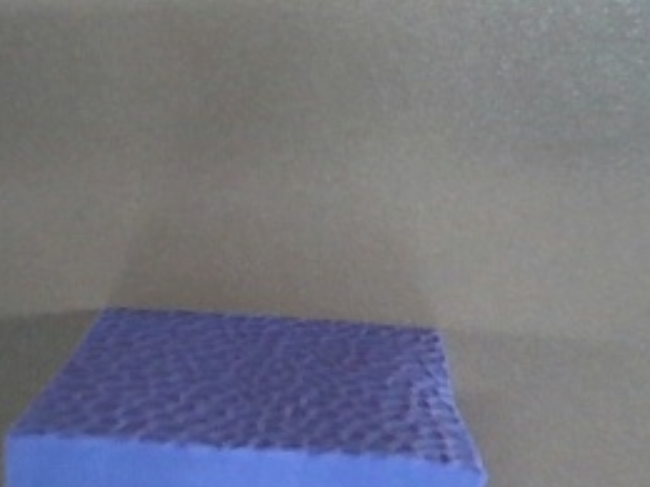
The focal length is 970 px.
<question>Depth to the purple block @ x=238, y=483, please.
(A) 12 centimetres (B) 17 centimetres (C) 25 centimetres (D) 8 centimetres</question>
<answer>A</answer>
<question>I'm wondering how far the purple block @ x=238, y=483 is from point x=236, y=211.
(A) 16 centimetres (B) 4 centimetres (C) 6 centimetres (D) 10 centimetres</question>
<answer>C</answer>
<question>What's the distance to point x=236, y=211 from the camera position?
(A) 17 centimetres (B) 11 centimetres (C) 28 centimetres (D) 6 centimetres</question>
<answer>A</answer>
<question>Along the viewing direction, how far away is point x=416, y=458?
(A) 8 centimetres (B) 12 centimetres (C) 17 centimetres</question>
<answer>B</answer>
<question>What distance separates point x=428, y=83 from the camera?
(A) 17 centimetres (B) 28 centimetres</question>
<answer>A</answer>
